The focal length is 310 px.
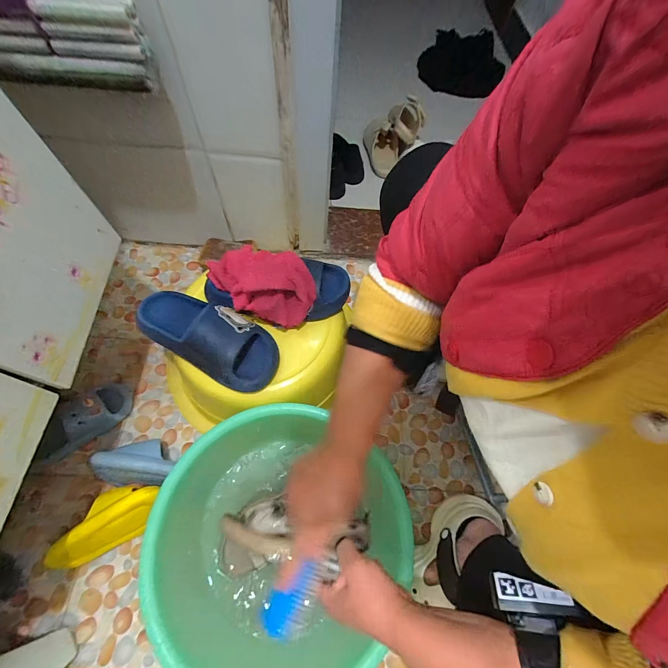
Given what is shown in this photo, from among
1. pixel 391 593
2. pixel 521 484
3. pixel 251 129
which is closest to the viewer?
pixel 521 484

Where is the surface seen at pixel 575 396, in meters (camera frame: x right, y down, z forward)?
(0.137, 0.035, 0.176)

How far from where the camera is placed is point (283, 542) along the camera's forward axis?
0.375m

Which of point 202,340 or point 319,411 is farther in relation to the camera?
point 319,411

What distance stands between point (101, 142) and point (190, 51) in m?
0.245

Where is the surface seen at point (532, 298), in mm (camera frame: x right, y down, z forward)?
(117, -21, 184)

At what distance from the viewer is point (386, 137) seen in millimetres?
1053

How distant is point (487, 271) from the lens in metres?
0.213

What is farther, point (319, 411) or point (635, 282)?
point (319, 411)

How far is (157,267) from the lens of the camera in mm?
819

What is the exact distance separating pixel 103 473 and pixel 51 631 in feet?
0.834

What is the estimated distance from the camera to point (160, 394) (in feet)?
2.271

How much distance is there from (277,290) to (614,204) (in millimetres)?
437

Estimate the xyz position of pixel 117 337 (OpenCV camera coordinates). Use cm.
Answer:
(-51.5, 0.9, 73.6)

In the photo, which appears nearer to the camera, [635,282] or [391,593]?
[635,282]

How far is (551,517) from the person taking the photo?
7.95 inches

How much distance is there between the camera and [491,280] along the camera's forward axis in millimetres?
209

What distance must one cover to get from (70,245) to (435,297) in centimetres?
49.3

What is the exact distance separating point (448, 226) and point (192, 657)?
620 mm

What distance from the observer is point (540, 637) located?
267mm

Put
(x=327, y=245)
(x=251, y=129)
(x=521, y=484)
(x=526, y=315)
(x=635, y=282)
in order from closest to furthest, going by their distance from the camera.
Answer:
1. (x=635, y=282)
2. (x=526, y=315)
3. (x=521, y=484)
4. (x=251, y=129)
5. (x=327, y=245)

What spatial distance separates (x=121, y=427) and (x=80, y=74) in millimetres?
607

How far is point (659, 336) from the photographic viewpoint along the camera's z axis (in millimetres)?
147
